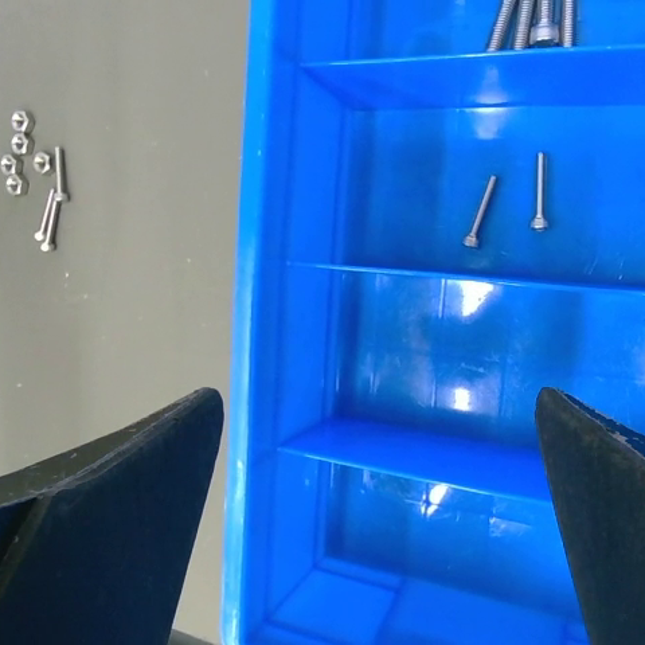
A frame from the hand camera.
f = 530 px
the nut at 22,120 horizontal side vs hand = left
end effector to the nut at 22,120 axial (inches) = 9.9
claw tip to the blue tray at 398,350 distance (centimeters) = 12.5
